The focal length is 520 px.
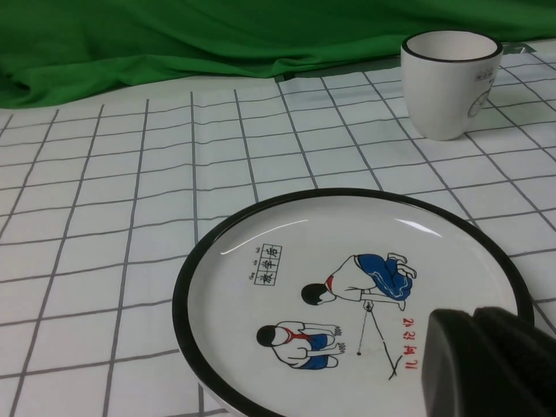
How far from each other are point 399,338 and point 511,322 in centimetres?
17.8

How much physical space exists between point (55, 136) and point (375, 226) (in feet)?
1.106

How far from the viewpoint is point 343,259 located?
12.99 inches

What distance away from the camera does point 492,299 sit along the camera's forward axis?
0.286 m

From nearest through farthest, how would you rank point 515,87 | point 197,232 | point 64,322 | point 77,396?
point 77,396
point 64,322
point 197,232
point 515,87

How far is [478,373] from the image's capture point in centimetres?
9.1

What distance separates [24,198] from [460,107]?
360mm

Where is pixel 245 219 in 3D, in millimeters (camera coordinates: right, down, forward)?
(-22, 7, 345)

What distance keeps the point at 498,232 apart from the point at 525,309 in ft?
0.305

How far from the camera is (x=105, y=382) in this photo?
27.3cm

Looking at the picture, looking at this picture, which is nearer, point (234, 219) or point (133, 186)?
point (234, 219)

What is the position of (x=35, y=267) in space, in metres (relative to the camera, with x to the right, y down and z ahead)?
(-0.164, 0.040, 0.352)

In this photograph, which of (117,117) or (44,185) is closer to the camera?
(44,185)

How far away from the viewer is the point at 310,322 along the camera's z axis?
0.290 m

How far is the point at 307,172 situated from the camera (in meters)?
0.430

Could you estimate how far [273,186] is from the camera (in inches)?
16.34

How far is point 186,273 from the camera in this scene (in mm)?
304

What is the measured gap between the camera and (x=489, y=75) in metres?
0.408

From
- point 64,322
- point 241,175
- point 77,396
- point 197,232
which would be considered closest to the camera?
point 77,396

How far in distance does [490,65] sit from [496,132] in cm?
7.7

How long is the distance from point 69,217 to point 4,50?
0.290m

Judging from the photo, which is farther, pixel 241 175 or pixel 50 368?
pixel 241 175

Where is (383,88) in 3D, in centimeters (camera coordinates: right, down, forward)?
(11.0, -12.6, 55.2)
